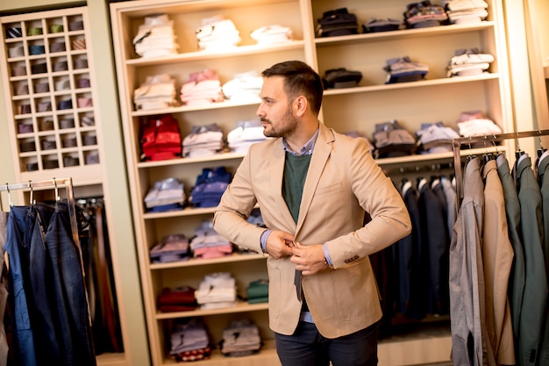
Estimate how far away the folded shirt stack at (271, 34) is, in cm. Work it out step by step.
Edges: (251, 37), (292, 31)
Actual size ≈ 26.0 cm
Size in pixels = √((292 - 251)² + (37 - 31)²) = 41 px
Focal length ≈ 600 px
Distance = focal length × actual size / size in pixels = 600 × 26.0 / 41 = 380.5 cm
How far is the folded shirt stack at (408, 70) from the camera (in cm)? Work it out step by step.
Edges: (385, 71), (428, 66)
Actual size ≈ 27.4 cm
Size in pixels = √((428 - 385)² + (71 - 66)²) = 43 px
Distance = focal length × actual size / size in pixels = 600 × 27.4 / 43 = 382.3 cm
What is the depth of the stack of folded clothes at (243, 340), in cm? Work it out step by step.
Edges: (220, 342), (261, 342)
Actual size ≈ 26.6 cm
Size in pixels = 261 - 220 = 41 px
Distance = focal length × actual size / size in pixels = 600 × 26.6 / 41 = 389.3 cm
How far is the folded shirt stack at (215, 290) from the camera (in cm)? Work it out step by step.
Edges: (194, 292), (236, 292)
Actual size ≈ 26.7 cm
Size in pixels = 236 - 194 = 42 px
Distance = focal length × actual size / size in pixels = 600 × 26.7 / 42 = 381.4 cm
